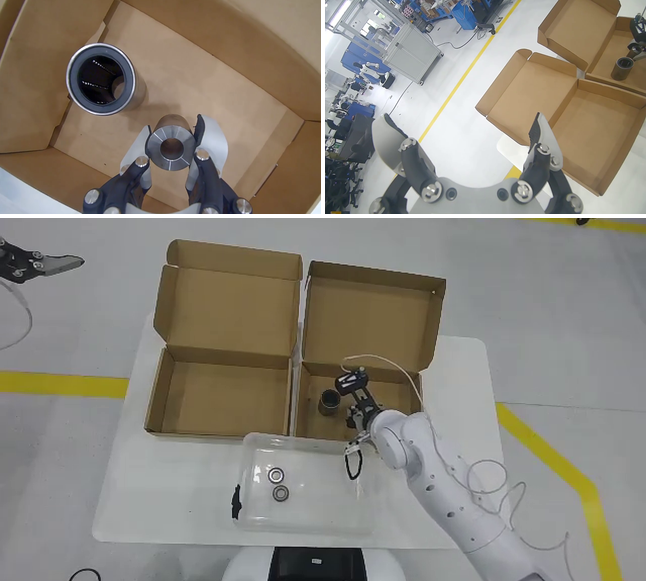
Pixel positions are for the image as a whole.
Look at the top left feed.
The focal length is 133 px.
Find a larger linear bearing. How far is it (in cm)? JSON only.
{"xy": [100, 80], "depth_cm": 12.9}
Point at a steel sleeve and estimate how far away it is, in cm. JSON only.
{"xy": [172, 148], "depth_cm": 10.8}
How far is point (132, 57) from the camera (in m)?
0.152
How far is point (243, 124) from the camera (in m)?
0.170
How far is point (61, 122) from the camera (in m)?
0.166
